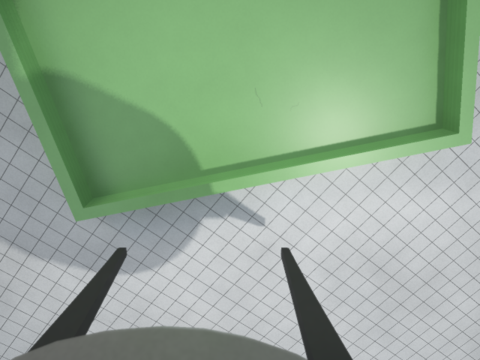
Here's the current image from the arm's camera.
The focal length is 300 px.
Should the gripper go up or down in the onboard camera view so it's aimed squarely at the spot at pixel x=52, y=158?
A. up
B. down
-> A
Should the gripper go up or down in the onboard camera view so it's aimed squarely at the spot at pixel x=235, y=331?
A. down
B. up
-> A
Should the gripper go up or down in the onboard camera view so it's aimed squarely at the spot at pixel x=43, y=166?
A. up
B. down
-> A
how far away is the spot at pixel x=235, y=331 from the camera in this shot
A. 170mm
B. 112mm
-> A
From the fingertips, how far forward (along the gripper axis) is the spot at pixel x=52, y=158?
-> 5mm
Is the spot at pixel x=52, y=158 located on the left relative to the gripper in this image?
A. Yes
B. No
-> A
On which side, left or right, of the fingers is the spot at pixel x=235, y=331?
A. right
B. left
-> A
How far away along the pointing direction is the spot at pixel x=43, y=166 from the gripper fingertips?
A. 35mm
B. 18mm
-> B
